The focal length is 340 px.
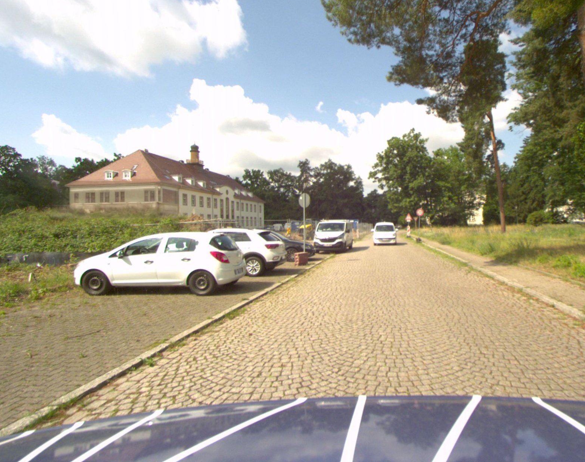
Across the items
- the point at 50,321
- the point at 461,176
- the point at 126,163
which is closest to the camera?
the point at 50,321

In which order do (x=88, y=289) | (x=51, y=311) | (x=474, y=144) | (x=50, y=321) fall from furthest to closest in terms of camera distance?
(x=474, y=144), (x=88, y=289), (x=51, y=311), (x=50, y=321)

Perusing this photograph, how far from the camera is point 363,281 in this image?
393 inches

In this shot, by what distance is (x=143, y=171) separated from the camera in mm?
66341

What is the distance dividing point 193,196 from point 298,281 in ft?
213

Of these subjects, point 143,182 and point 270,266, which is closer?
point 270,266

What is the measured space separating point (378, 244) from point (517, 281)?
1832cm

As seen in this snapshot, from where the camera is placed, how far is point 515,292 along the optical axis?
23.6ft

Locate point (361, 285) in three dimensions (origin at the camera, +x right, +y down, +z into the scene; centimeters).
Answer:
(201, 151, 923)

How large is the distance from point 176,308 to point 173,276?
85 cm

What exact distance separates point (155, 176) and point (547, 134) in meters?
61.4

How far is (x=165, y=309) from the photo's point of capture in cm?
799

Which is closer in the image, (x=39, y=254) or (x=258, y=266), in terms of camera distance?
(x=258, y=266)

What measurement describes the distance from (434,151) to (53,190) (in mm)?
88142

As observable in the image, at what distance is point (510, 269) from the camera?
10196mm

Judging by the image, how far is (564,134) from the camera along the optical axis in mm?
13903

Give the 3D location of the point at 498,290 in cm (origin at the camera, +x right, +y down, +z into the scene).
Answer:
(515, 151, 758)

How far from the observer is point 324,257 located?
17.5 meters

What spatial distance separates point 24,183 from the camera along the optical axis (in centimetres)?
8349

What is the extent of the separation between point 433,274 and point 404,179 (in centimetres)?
4869

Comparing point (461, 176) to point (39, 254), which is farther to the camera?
point (461, 176)

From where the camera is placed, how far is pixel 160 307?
8.21m

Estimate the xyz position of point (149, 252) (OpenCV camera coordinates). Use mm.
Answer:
(-3693, 589, 10344)
